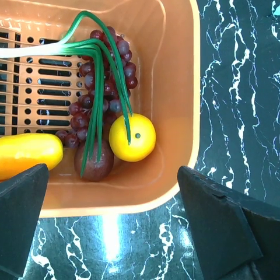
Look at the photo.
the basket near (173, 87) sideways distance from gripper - right by 73 mm
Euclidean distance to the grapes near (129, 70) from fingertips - 218 mm
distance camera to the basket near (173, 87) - 283 mm
